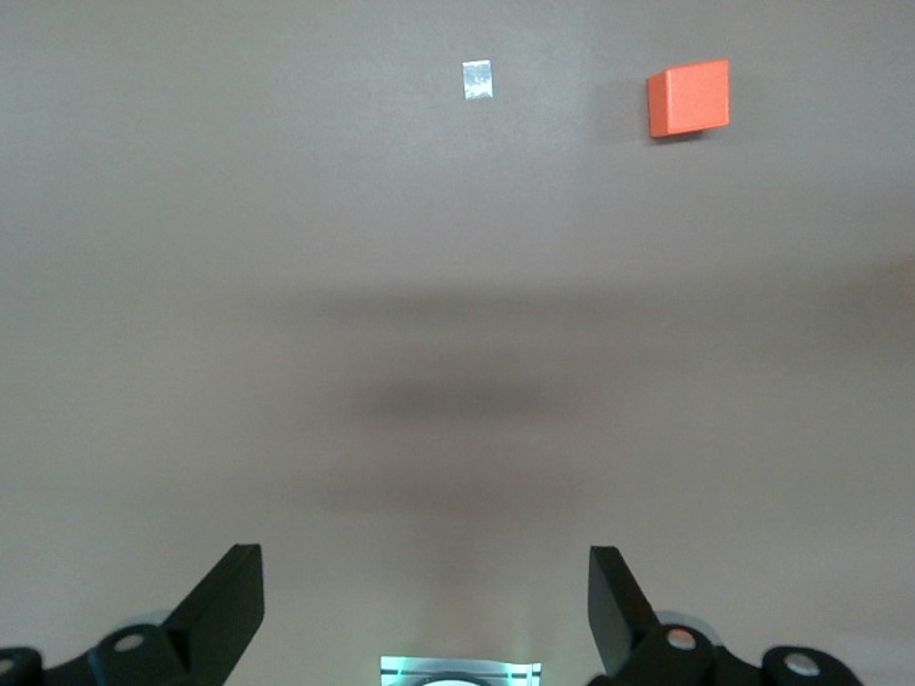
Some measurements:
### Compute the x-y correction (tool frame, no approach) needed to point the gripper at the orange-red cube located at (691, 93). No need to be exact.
right by 19 centimeters, up by 24 centimeters

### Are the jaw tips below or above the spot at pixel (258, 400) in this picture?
below

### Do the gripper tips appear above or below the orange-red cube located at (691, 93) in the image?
below

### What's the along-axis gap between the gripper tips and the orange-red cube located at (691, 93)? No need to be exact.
30 centimeters

